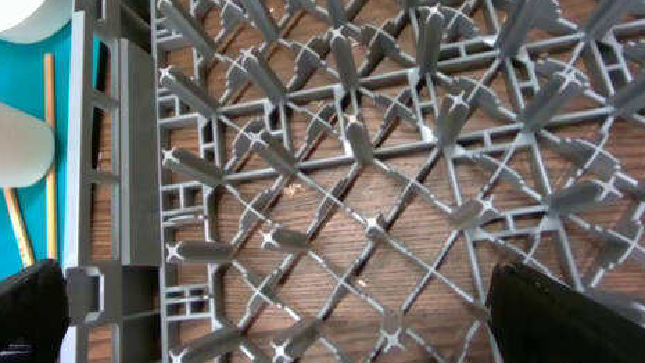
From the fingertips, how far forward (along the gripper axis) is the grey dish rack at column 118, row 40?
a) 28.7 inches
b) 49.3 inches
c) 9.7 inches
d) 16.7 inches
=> c
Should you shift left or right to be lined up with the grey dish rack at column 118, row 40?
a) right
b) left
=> b
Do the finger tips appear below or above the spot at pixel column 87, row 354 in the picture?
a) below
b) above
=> b
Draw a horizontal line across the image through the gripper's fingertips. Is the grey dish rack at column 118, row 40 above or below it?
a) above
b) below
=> a
